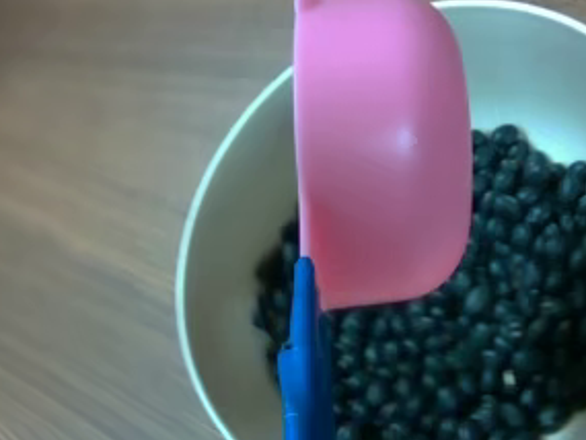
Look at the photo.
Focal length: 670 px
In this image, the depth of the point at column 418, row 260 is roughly 13.0cm.
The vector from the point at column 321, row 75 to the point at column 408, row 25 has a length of 2.0cm.
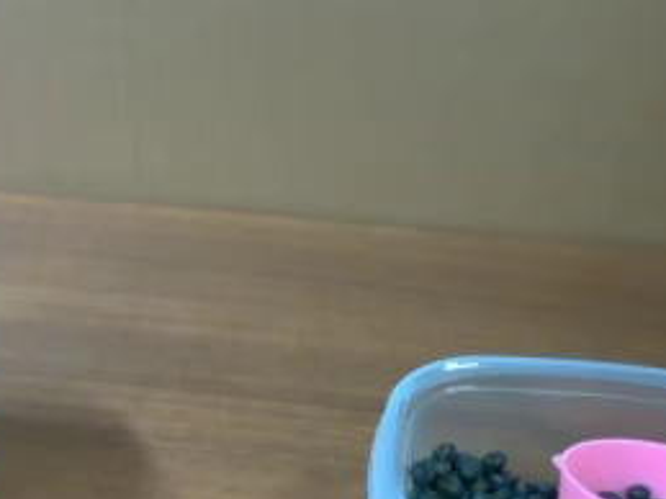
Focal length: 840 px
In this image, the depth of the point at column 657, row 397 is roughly 32.2cm.
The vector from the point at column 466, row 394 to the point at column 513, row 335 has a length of 17.2cm.
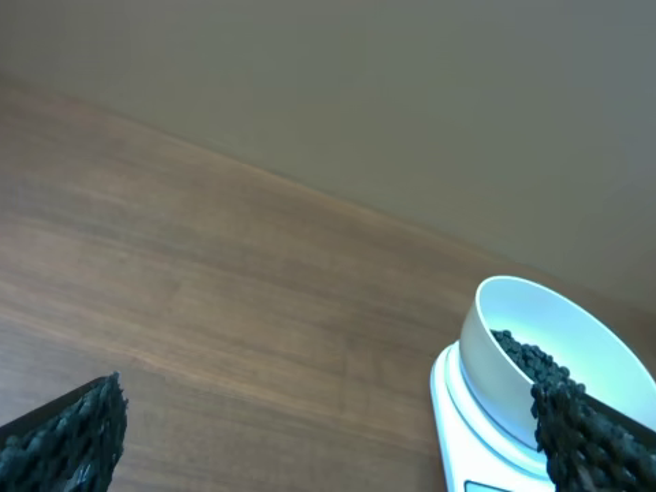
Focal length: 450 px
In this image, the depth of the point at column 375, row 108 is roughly 58.8cm.
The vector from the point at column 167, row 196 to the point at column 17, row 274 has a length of 18.2cm.
